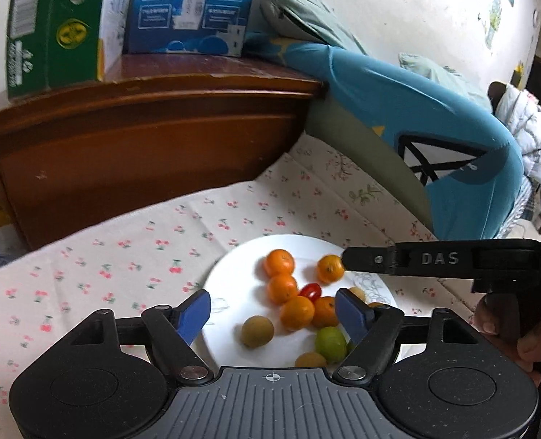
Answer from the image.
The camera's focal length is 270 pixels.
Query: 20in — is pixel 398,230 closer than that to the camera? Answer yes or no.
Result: Yes
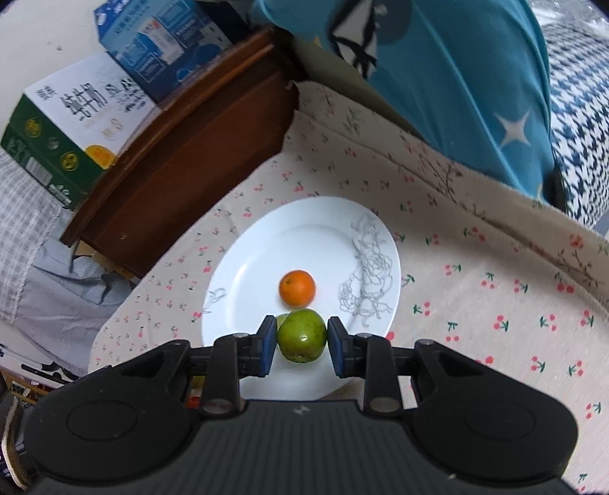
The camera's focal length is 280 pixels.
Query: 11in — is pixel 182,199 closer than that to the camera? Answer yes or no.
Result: No
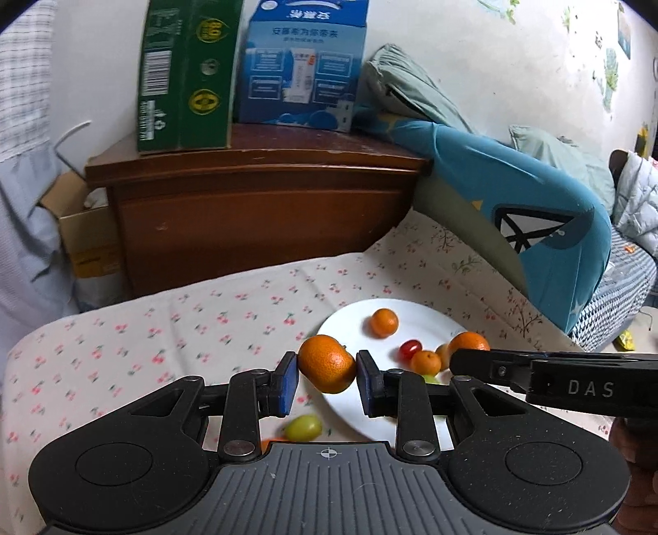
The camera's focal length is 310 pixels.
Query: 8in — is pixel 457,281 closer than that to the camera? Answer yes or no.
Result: No
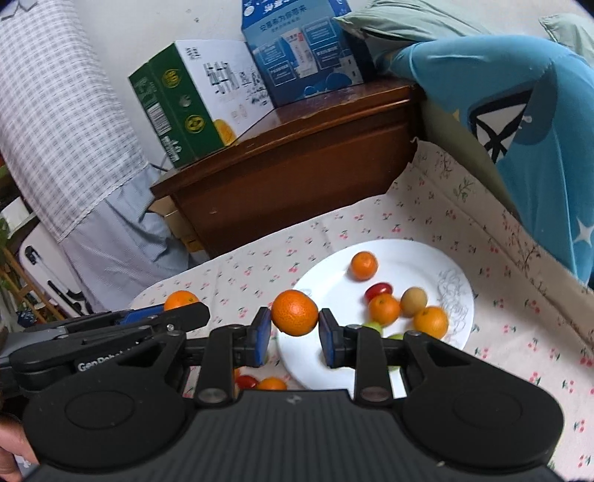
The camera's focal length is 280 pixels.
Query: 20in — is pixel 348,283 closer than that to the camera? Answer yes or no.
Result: Yes
